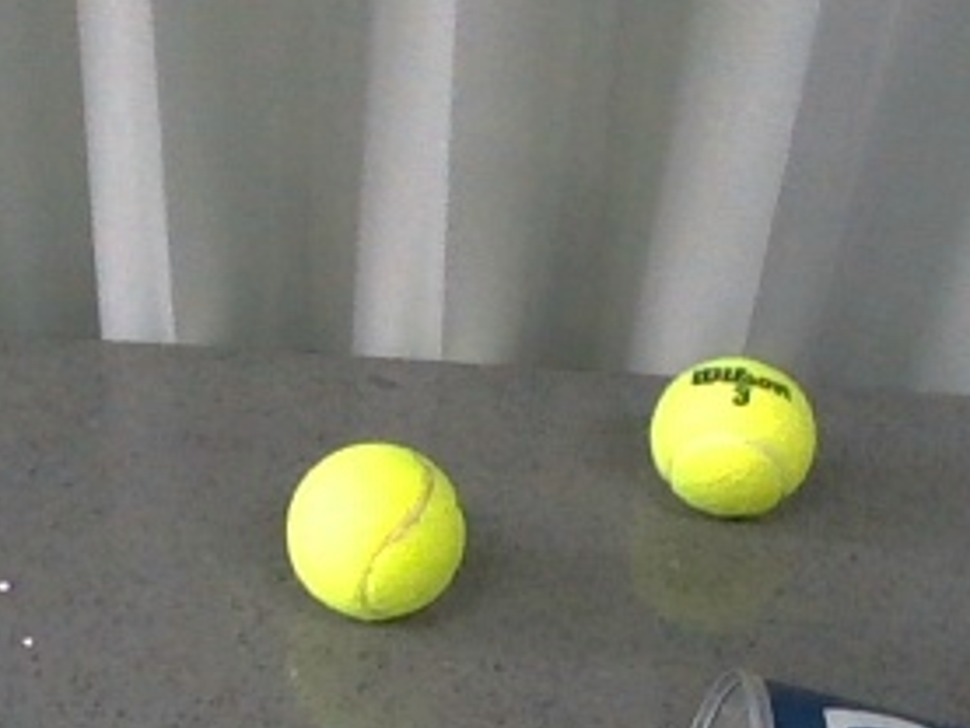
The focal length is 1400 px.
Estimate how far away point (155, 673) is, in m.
0.503
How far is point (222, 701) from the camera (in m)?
0.492
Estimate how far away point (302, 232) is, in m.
0.703
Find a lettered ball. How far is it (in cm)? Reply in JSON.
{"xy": [730, 428], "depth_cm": 58.0}
